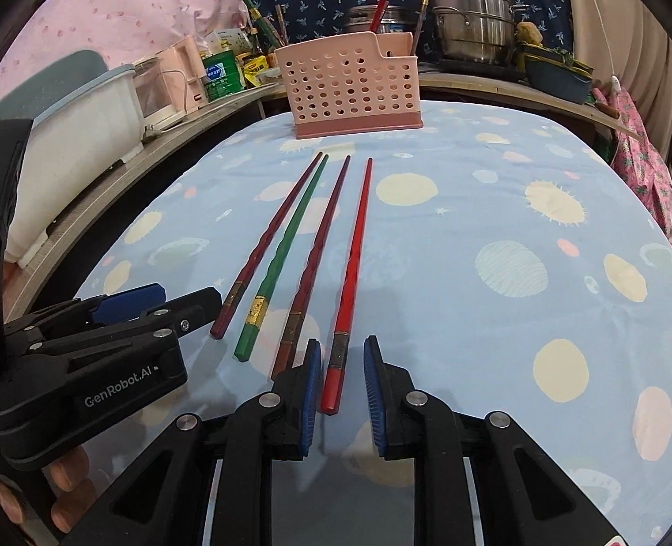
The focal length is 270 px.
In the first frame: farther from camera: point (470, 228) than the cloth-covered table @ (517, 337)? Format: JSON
{"estimate": true}

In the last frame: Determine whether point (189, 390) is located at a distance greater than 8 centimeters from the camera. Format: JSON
{"estimate": true}

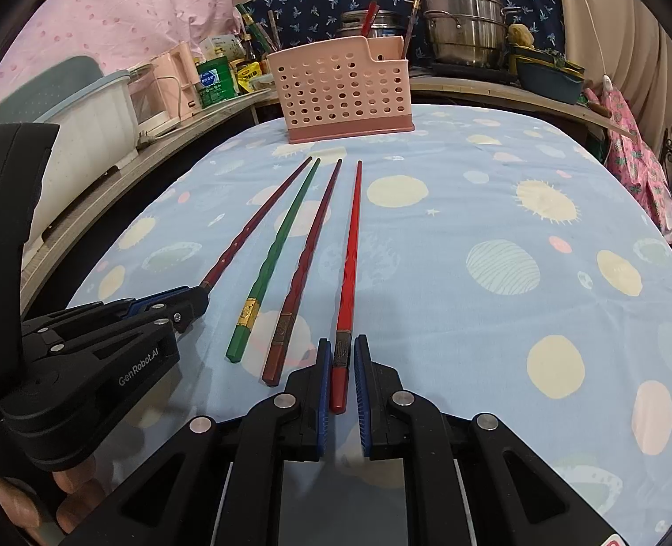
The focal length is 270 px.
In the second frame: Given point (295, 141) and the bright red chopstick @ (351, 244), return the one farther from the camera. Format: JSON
{"estimate": "point (295, 141)"}

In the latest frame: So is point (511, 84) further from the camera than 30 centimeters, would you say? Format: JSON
{"estimate": true}

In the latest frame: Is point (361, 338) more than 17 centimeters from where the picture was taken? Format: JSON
{"estimate": false}

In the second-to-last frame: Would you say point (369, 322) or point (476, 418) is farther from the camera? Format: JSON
{"estimate": "point (369, 322)"}

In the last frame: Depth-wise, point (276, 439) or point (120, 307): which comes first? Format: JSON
{"estimate": "point (276, 439)"}

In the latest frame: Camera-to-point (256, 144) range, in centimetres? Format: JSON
{"estimate_cm": 41.4}

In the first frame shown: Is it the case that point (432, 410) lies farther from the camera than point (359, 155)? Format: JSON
{"estimate": false}

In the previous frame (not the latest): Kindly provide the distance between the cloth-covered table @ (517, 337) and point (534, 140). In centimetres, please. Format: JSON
{"estimate_cm": 32.8}

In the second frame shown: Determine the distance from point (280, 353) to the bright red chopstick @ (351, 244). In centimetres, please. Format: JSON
{"estimate_cm": 8.7}

